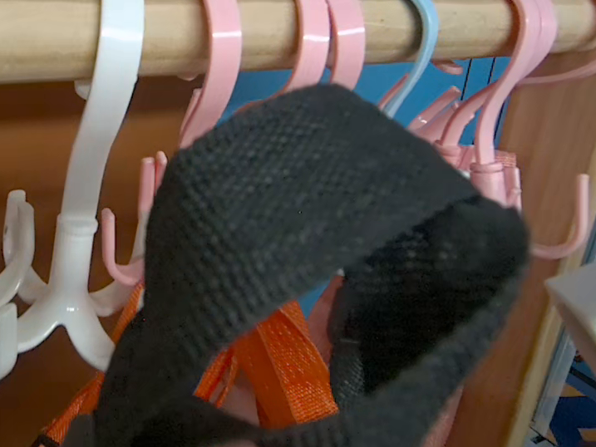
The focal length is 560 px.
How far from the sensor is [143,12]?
151 millimetres

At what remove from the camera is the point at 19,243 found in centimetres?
20.8

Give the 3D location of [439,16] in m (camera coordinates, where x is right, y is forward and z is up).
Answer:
(0.051, 0.237, 0.076)

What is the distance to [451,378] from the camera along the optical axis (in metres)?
0.07

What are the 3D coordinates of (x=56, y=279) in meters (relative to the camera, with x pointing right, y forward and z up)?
(-0.085, 0.189, -0.020)

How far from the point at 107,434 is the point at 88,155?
0.359ft

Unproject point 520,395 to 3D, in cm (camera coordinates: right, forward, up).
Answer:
(11.1, 38.6, -8.4)

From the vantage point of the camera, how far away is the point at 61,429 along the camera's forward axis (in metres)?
0.29

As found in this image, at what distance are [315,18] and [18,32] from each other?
0.10 metres

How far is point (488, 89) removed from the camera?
0.28 m

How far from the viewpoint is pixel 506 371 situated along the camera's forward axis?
387mm

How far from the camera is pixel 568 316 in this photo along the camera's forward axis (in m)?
0.19

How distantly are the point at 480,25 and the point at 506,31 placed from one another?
0.050 feet

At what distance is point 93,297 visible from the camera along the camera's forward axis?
0.19 m

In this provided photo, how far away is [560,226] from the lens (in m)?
0.34
